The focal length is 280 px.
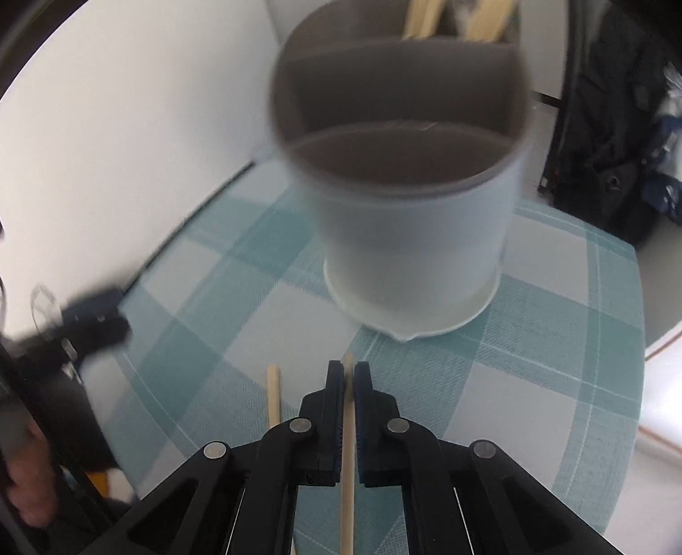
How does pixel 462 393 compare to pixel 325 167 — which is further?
pixel 462 393

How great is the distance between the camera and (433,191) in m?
0.08

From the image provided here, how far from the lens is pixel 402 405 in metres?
0.13

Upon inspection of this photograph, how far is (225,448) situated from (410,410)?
9.7cm

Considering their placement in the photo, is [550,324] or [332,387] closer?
[332,387]

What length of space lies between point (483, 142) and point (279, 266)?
0.533 ft

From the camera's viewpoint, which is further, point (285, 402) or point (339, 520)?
point (285, 402)

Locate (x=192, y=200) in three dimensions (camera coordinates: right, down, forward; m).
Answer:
(-0.585, -0.310, 0.959)

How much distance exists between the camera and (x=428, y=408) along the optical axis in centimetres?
12.6

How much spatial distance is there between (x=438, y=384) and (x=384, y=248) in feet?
0.27

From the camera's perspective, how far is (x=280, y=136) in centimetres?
9.2

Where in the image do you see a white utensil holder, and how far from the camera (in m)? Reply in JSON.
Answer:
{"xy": [410, 236], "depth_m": 0.093}

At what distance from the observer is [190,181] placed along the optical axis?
2.998ft

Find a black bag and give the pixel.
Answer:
(613, 133)

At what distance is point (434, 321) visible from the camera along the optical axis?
0.464ft

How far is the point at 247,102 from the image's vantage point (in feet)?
3.09

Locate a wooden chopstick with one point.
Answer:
(347, 457)

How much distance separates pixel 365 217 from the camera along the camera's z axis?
90 millimetres

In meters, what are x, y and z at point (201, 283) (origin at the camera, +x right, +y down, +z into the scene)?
(-0.114, 0.003, 0.208)

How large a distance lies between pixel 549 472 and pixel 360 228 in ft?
0.51

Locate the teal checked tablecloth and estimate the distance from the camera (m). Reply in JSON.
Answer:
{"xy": [544, 345], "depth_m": 0.131}
